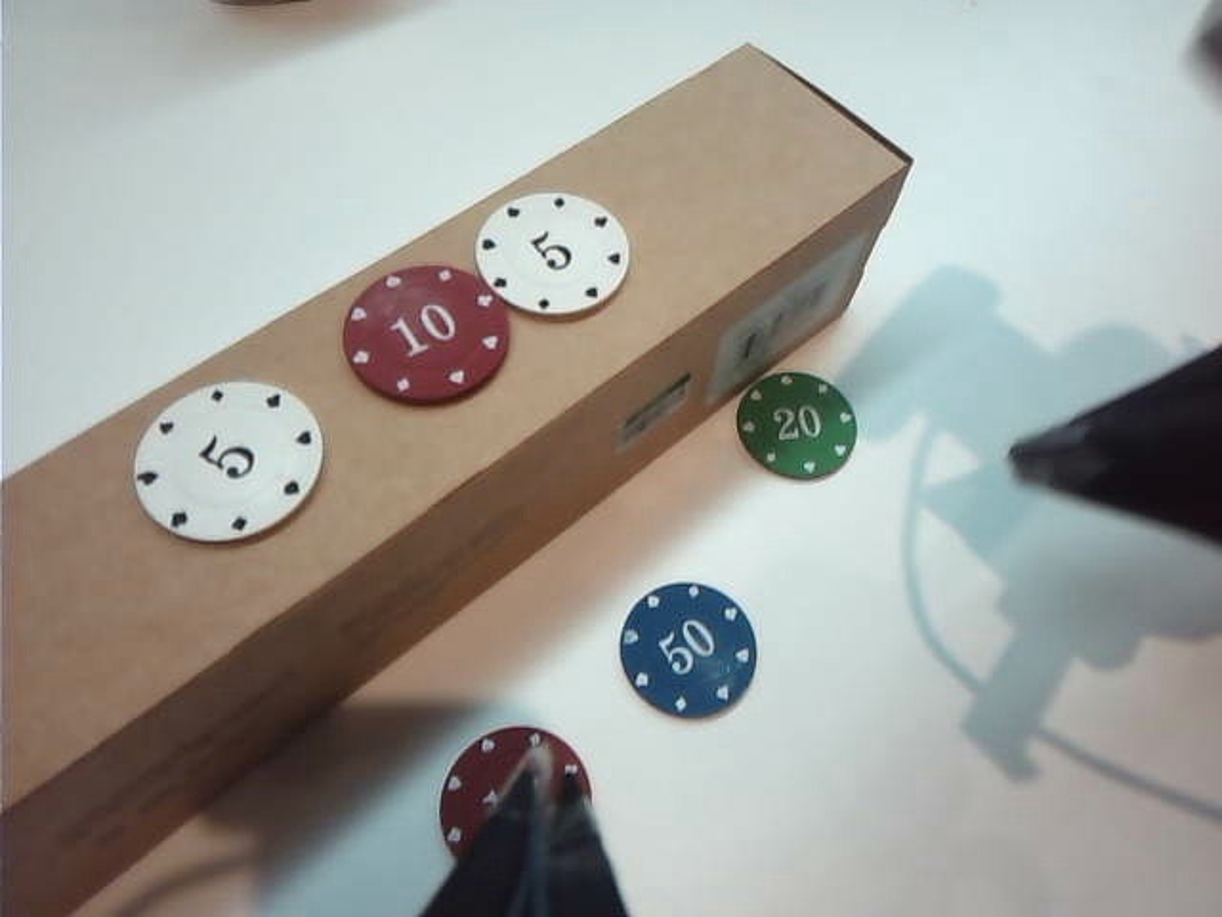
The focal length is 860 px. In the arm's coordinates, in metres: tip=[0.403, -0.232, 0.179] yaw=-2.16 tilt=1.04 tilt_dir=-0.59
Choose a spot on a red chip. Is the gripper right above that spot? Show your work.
Red chip: at (495, 767)
Spot straight below the gripper: (580, 900)
Offset right in the picture ≈ -0.024 m
Offset up in the picture ≈ 0.030 m
Picture right, in the arm's axes = (cos(yaw), sin(yaw)) = (cos(-2.16), sin(-2.16)) = (-0.556, -0.831)
Picture up, in the arm's axes = (-sin(yaw), cos(yaw)) = (0.831, -0.556)
Move = offset right * picture right + offset up * picture up = -0.024 * (-0.556, -0.831) + 0.030 * (0.831, -0.556) = (0.038, 0.003) m
New position = tip + move = (0.403, -0.232) + (0.038, 0.003) = (0.441, -0.229) m
Length of the move = sqrt(0.038^2 + 0.003^2) = 0.038 m
Lined up (within 0.02 m)? 0.038 >= 0.02, so no
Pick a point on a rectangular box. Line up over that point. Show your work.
Rectangular box: at (707, 211)
Spot straight below the gripper: (580, 900)
Offset right in the picture ≈ 0.028 m
Offset up in the picture ≈ 0.158 m
Picture right, in the arm's axes = (cos(yaw), sin(yaw)) = (cos(-2.16), sin(-2.16)) = (-0.556, -0.831)
Picture up, in the arm's axes = (-sin(yaw), cos(yaw)) = (0.831, -0.556)
Move = offset right * picture right + offset up * picture up = 0.028 * (-0.556, -0.831) + 0.158 * (0.831, -0.556) = (0.116, -0.111) m
New position = tip + move = (0.403, -0.232) + (0.116, -0.111) = (0.519, -0.343) m
Length of the move = sqrt(0.116^2 + (-0.111)^2) = 0.161 m
Lined up before the move (within 0.02 m)? 0.161 >= 0.02, so no
